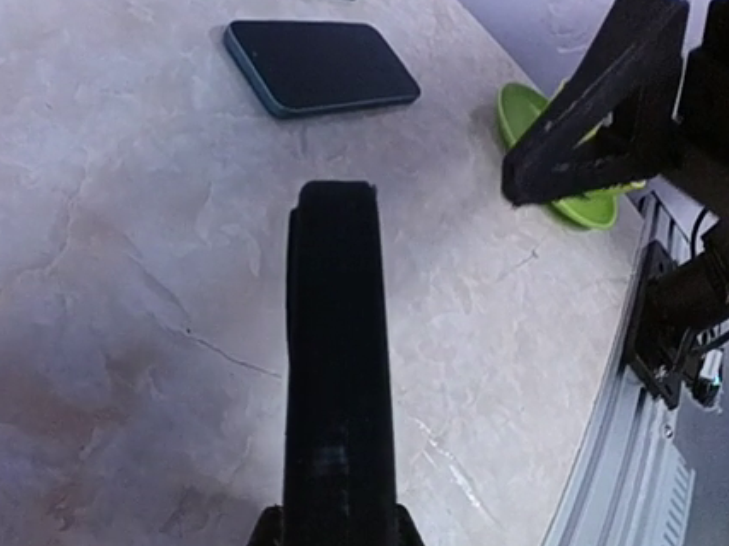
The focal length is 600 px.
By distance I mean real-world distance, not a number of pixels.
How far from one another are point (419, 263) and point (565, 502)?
0.161 m

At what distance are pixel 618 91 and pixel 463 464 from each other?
7.62 inches

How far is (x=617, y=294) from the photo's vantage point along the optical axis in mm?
472

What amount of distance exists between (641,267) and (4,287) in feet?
1.695

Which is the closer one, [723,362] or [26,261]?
[26,261]

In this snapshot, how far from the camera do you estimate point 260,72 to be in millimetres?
316

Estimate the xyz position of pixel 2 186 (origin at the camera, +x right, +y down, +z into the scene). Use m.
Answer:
(-0.141, -0.032, 0.204)

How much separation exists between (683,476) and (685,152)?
1.067 feet

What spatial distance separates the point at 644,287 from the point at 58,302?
1.517 feet

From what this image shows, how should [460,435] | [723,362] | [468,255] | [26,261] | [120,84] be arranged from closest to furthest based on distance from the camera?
[26,261], [120,84], [460,435], [468,255], [723,362]

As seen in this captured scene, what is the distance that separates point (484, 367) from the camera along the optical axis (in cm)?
32.5

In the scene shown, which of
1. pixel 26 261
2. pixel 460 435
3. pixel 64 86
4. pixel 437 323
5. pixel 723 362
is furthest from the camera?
pixel 723 362

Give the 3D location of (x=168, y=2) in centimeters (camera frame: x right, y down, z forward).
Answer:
(-11.3, -15.6, 31.3)

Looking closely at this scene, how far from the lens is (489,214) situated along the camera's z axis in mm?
403

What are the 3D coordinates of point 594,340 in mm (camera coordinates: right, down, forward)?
(167, 50, 415)

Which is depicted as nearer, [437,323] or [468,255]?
[437,323]

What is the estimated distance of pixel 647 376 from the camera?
423 mm

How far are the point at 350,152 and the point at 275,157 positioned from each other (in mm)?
56

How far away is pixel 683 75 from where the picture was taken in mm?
172

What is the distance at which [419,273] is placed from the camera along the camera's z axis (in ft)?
1.083

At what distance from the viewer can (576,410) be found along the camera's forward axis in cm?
36.0

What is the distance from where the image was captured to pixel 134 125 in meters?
0.259

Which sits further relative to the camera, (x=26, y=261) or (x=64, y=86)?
(x=64, y=86)
